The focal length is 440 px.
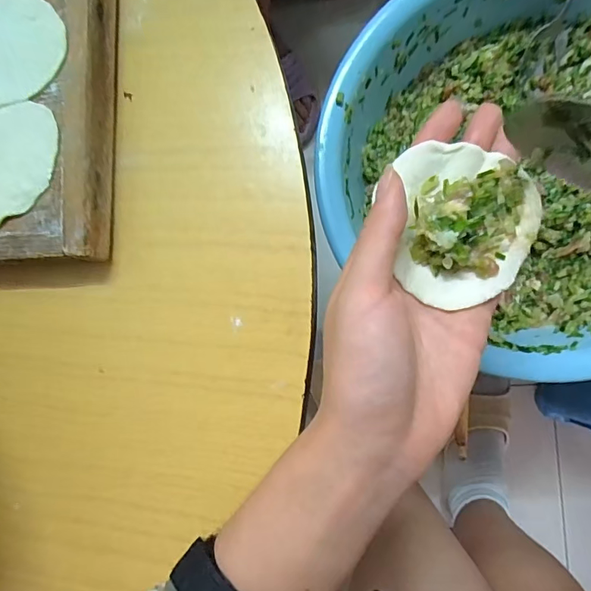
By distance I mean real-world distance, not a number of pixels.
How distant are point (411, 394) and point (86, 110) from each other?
22.8 cm

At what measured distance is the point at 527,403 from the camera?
27.44 inches

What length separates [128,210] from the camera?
264 mm

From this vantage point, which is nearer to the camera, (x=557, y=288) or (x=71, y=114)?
(x=71, y=114)

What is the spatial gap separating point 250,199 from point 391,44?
0.227m

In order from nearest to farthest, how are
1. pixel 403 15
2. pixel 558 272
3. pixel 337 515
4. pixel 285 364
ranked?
pixel 337 515 → pixel 285 364 → pixel 403 15 → pixel 558 272

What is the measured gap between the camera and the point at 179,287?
10.10 inches

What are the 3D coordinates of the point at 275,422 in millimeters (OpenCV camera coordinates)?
(-11, 70, 240)

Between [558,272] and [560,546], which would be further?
[560,546]

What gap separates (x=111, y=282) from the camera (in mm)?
265

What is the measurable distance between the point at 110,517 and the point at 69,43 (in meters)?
0.273

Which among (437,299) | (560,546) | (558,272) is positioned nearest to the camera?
(437,299)

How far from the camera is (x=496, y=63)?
1.326 ft

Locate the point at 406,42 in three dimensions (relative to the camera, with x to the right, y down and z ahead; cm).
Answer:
(9.5, -21.6, 38.5)

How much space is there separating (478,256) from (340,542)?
14.1 centimetres

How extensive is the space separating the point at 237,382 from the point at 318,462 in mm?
81

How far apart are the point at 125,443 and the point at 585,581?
0.743 m

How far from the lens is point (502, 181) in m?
0.204

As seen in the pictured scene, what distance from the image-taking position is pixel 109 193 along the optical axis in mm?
261

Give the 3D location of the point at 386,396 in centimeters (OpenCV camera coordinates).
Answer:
(3.5, 4.0, 17.0)

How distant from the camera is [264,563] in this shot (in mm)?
182

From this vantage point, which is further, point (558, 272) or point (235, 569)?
point (558, 272)

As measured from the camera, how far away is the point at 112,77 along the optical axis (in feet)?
0.872
